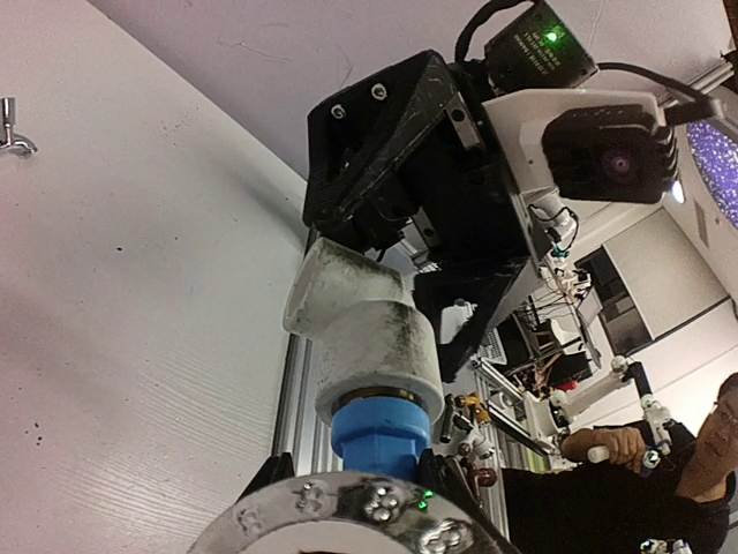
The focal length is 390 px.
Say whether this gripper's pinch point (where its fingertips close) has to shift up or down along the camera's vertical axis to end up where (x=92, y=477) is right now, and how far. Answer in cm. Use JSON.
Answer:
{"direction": "down", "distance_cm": 12.0}

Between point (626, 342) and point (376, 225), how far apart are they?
5.505 m

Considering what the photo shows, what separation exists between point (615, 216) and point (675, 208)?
967 mm

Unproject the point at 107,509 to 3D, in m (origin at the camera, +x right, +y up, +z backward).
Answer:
(-0.209, -0.198, -0.237)

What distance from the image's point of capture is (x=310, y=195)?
0.127 metres

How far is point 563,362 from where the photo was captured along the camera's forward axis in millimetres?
3768

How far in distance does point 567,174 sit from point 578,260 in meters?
6.238

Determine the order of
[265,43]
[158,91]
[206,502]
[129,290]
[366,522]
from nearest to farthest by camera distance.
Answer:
[366,522] < [206,502] < [129,290] < [158,91] < [265,43]

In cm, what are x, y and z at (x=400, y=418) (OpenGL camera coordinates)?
(1.0, -3.7, -9.2)

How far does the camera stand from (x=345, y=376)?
9.9cm

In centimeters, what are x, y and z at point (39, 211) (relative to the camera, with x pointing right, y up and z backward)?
(-32.7, 6.0, -30.7)

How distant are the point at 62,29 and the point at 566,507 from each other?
1420 mm

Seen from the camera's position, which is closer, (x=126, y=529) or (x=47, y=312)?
(x=126, y=529)

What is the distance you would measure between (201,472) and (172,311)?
17.4cm

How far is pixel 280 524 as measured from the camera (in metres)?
0.063

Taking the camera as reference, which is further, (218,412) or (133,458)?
(218,412)

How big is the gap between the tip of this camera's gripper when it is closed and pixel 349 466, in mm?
9

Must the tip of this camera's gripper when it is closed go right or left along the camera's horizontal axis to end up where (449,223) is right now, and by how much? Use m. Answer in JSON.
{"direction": "right", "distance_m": 0.045}

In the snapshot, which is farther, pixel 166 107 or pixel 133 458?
pixel 166 107

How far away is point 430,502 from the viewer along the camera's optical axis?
0.068 meters

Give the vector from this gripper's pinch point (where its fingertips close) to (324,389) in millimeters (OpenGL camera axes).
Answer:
(-10, 20, -8)

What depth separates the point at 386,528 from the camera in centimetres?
6.1

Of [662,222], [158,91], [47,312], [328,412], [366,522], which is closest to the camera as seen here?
[366,522]

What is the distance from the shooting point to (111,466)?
261mm

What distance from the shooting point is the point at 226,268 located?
488 mm

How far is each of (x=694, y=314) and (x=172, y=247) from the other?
17.928 feet

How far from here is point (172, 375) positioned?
0.356m
